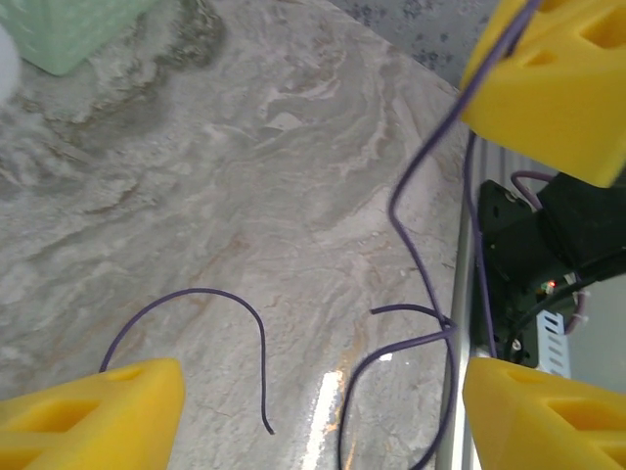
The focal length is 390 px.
what's the forward distance to the teal basket at (55, 33) from the fingertips along the tool axis
Answer in centimetres.
19.9 centimeters
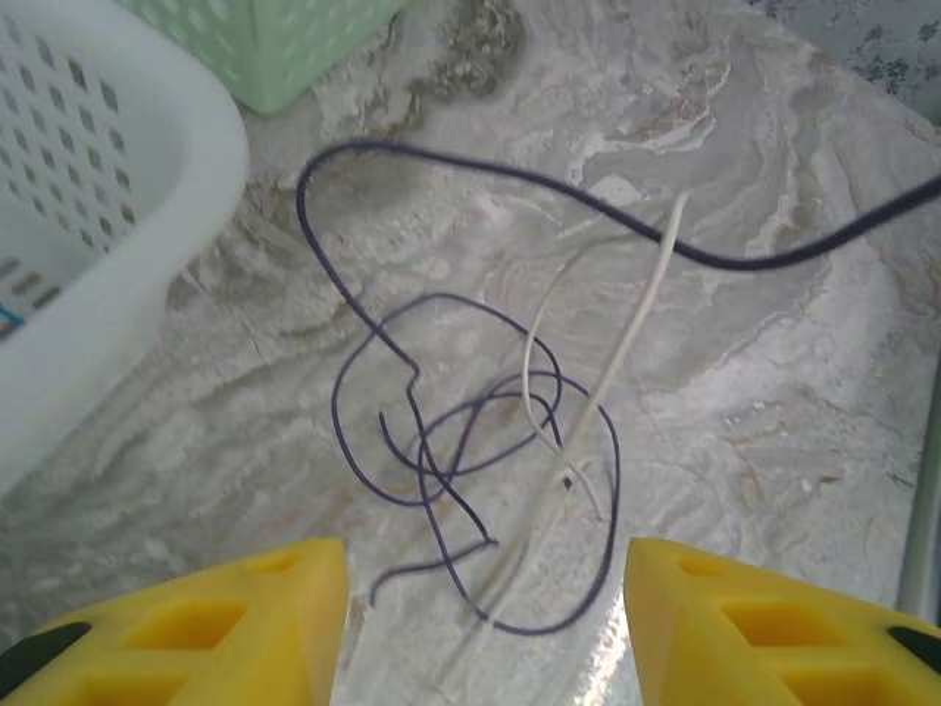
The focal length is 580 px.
what's the forward distance to the teal basket at (266, 47) from the fingertips along the tool axis
Answer in centimetres.
18.9 centimeters
